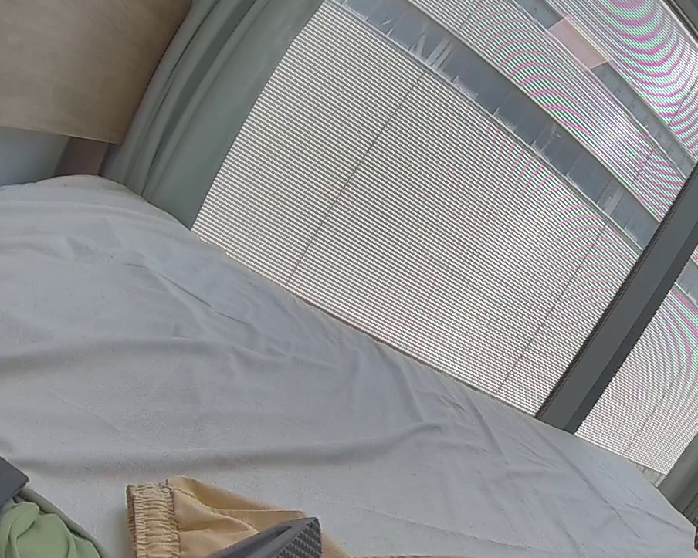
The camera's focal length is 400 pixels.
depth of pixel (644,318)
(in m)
1.13m

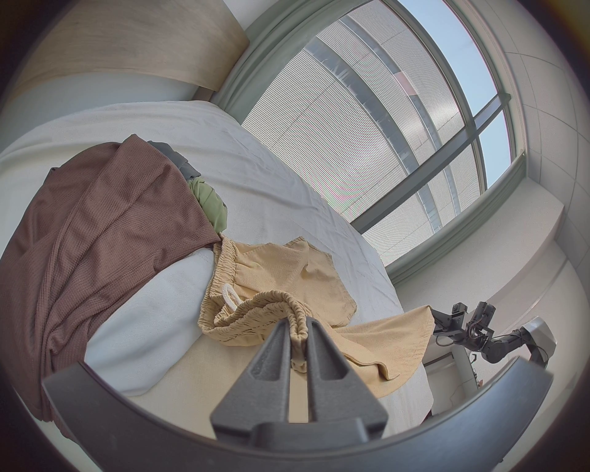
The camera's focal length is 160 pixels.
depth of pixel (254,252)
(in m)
0.31m

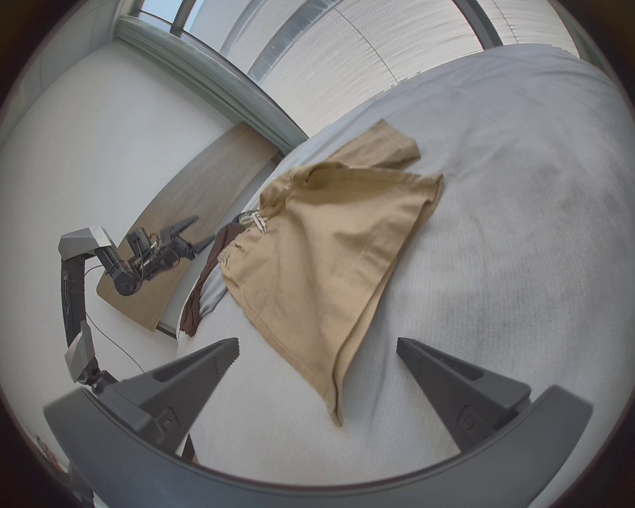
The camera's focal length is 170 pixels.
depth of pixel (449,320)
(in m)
0.08m

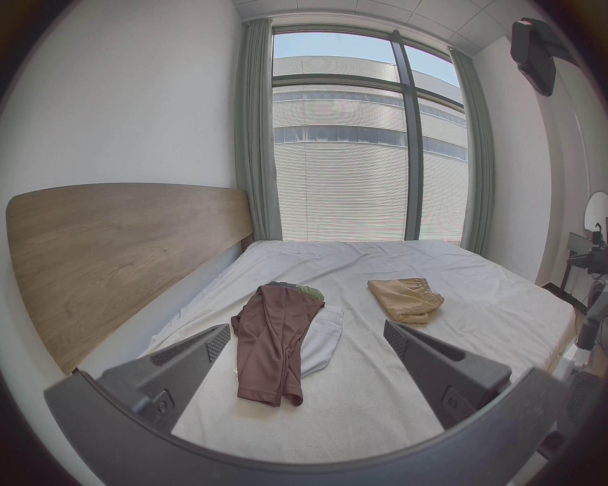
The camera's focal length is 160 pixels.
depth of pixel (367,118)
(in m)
1.32m

